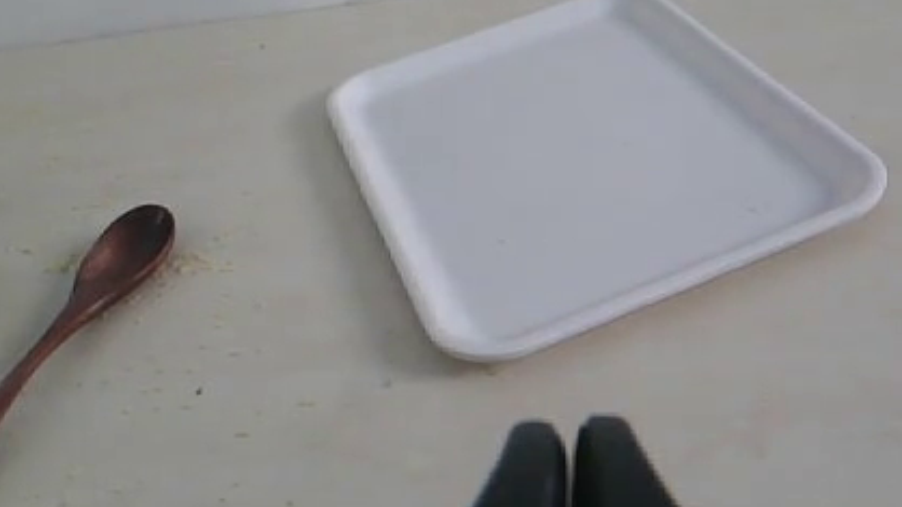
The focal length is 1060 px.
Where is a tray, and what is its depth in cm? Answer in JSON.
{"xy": [575, 160], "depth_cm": 49.3}
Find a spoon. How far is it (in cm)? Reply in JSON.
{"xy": [130, 251], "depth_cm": 47.6}
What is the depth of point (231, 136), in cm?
57.5
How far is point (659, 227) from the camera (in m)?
0.441
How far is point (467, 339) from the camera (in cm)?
40.2
